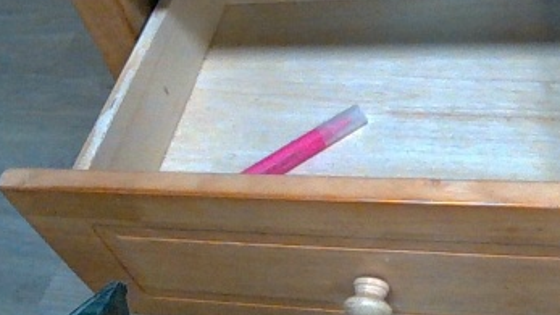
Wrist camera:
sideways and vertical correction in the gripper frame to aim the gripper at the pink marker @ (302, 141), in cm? Left by 2.5 centimetres, down by 14.0 centimetres.
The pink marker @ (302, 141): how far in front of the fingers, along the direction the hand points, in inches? 12.0 inches.
